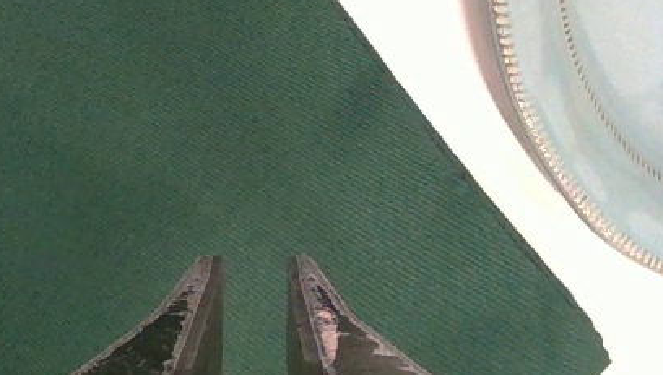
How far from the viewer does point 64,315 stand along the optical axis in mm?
175

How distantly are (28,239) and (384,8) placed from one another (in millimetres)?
114

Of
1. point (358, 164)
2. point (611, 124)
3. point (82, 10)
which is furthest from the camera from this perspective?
point (611, 124)

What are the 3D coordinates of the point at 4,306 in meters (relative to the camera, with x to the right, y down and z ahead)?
(-0.083, 0.030, 0.169)

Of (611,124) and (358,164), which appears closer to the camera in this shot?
(358,164)

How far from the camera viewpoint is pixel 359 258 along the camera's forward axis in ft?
0.652

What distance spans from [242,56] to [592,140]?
10.8cm

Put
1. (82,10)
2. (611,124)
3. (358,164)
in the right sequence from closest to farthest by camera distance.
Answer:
(82,10) → (358,164) → (611,124)

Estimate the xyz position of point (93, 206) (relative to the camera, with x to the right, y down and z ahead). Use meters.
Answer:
(-0.061, 0.005, 0.174)

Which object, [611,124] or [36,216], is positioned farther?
[611,124]

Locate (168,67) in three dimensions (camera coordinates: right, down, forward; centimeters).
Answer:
(-4.2, -3.0, 17.4)

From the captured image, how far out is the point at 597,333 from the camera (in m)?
0.229

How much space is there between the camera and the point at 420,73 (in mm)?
204

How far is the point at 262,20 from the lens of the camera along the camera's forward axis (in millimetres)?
181

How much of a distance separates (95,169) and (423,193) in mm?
91

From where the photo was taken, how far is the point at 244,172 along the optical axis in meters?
0.186

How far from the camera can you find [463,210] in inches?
8.23

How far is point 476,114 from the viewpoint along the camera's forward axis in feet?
0.695

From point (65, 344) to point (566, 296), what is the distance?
14.7cm

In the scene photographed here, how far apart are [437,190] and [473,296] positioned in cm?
3.3

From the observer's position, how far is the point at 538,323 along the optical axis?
0.219m

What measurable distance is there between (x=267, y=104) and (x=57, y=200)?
59 mm

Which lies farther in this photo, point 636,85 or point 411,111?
point 636,85
